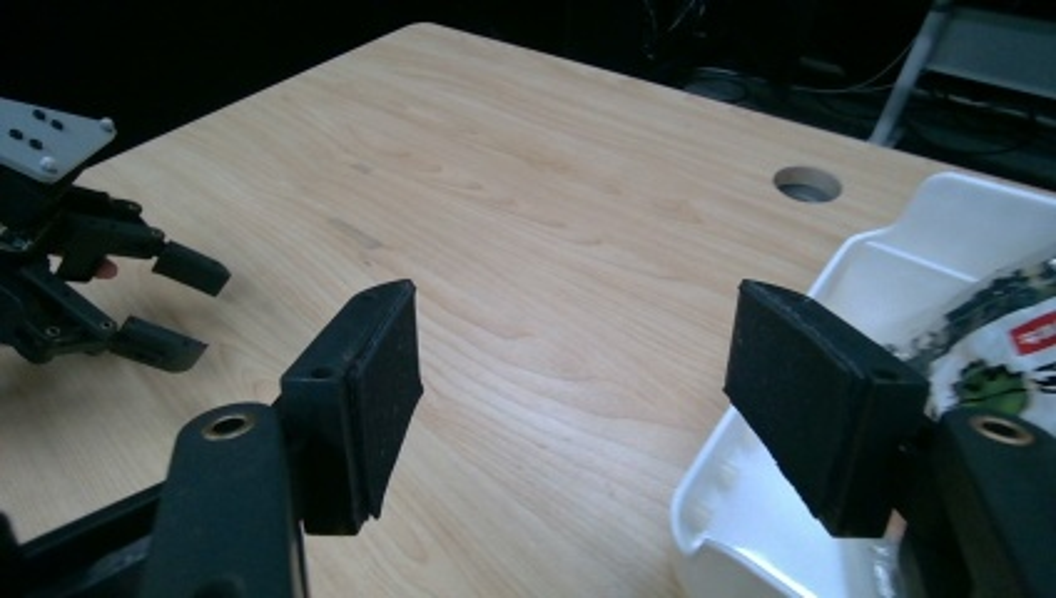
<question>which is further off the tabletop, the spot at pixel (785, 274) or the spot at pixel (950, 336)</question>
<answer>spot at pixel (950, 336)</answer>
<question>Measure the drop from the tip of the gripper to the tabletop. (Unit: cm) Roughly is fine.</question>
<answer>17</answer>
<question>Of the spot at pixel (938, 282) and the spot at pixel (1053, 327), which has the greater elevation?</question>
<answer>spot at pixel (1053, 327)</answer>
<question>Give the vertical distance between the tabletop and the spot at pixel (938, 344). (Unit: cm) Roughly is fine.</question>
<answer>5</answer>
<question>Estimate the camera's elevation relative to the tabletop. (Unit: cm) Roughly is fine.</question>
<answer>26</answer>
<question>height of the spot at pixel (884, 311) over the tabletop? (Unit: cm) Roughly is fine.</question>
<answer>3</answer>
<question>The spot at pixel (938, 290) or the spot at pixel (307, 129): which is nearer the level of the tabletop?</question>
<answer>spot at pixel (307, 129)</answer>
